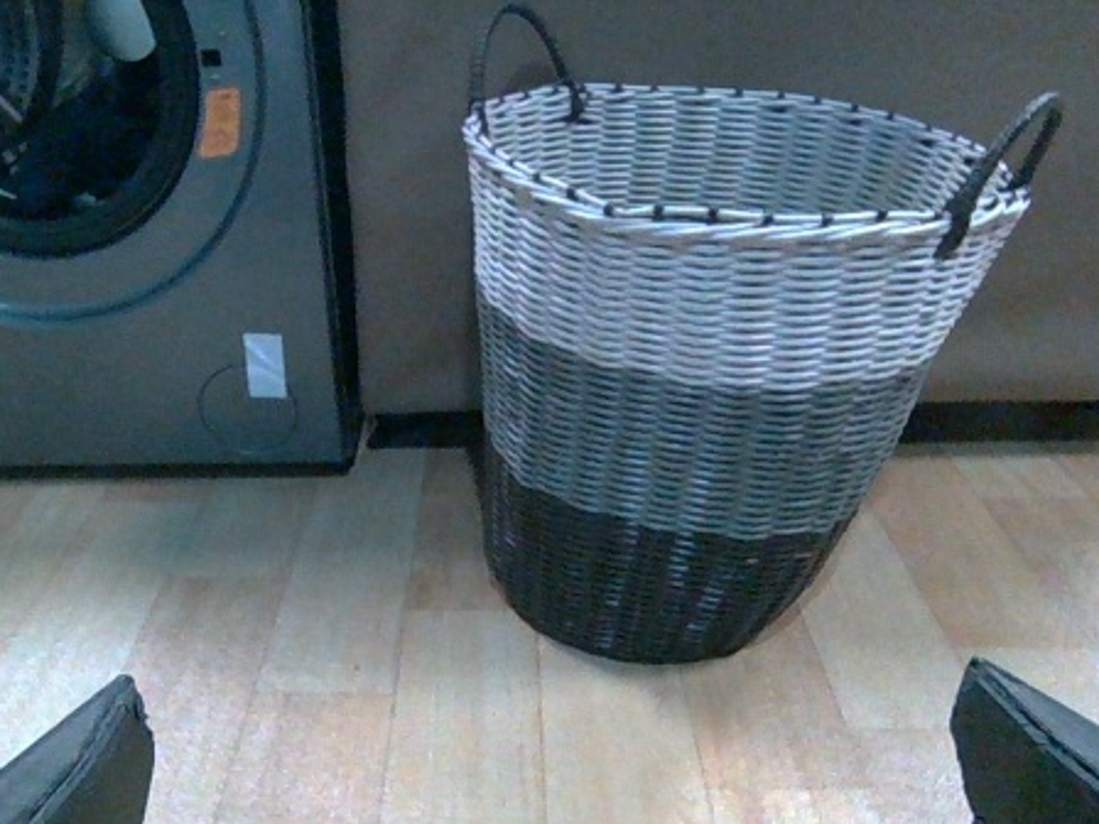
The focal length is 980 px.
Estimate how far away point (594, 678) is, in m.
0.862
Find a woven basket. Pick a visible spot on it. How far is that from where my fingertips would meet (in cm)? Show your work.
Where the fingertips would meet: at (526, 694), depth ≈ 10.0 cm
Woven basket: at (729, 278), depth ≈ 64.9 cm
Ahead = object depth − fingertip depth = 64.9 − 10.0 = 54.9 cm
Right of the fingertips ≈ 17.8 cm
Down from the fingertips ≈ -15.4 cm
Total distance = √(ahead² + right² + down²) = √(54.9² + 17.8² + (-15.4)²) = 59.7 cm
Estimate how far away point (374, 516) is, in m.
1.080
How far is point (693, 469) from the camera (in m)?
0.735
